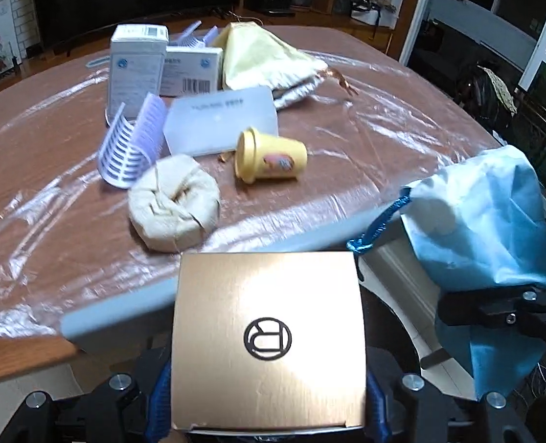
Out of point x=467, y=169 and point x=255, y=254, which one is the farther away? Return JSON.
=> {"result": "point x=467, y=169"}
farther from camera: point x=375, y=287 or point x=323, y=414? Return JSON.
=> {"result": "point x=375, y=287"}
what's the real distance point x=375, y=287 to point x=323, y=414
Answer in cm. Roughly is fine. Return JSON.
=> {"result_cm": 101}
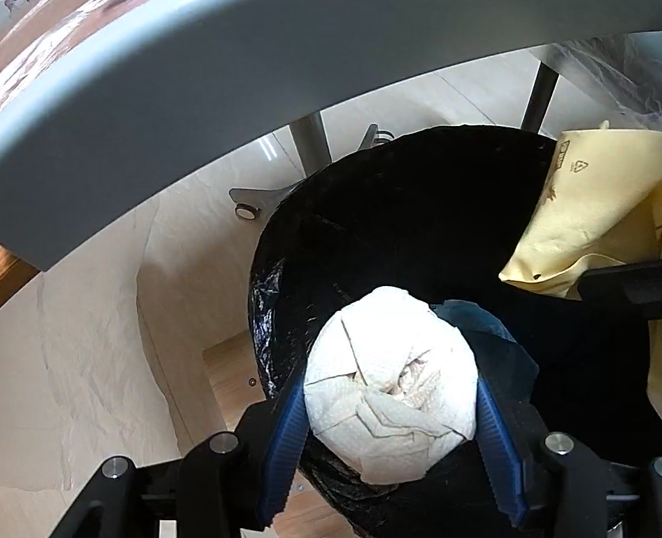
Out of point x=441, y=346 and point x=273, y=157, which one is the farther away? Return JSON.
=> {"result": "point x=273, y=157"}
farther from camera: point x=541, y=447 or point x=87, y=285? Return JSON.
=> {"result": "point x=87, y=285"}
what's the real distance point x=273, y=157 to point x=441, y=346
Answer in cm. Roughly is fine. Return JSON.
=> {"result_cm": 101}
